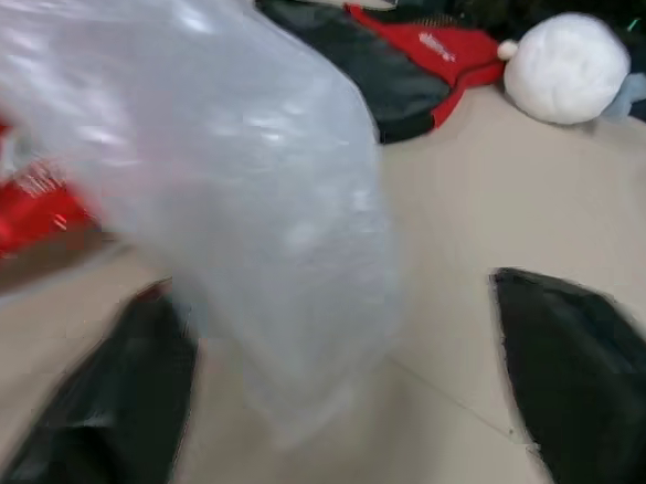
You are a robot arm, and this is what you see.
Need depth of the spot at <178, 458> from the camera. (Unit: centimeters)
about 8.6 centimeters

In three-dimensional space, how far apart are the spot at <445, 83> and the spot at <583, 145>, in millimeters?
about 132 millimeters

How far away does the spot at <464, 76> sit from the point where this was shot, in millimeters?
about 329 millimeters

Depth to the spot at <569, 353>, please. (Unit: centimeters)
about 7.0 centimeters

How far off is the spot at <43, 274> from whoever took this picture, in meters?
about 0.146 meters

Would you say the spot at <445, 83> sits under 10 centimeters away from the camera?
no

